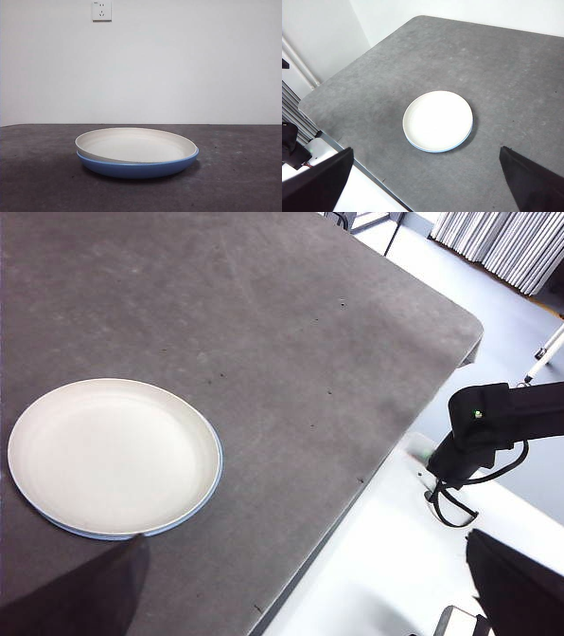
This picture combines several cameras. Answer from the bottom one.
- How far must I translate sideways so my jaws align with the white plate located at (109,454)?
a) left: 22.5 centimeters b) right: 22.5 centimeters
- a
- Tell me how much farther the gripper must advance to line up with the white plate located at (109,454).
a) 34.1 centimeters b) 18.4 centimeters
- a
